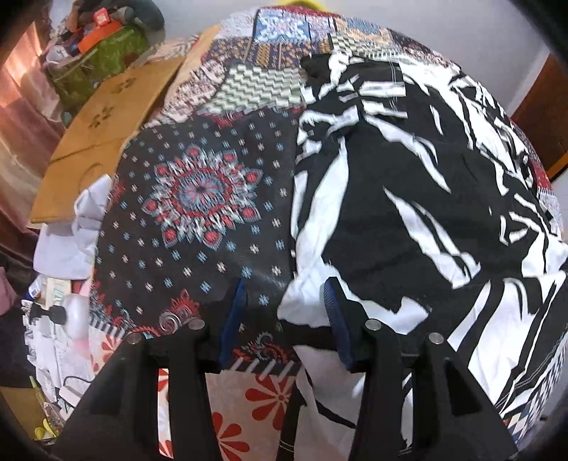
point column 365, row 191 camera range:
14.7 centimetres
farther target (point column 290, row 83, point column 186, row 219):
point column 290, row 83
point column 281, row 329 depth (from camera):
12.5 centimetres
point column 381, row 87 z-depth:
20.5 centimetres
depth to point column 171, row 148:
19.1 centimetres
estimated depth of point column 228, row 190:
18.5 centimetres
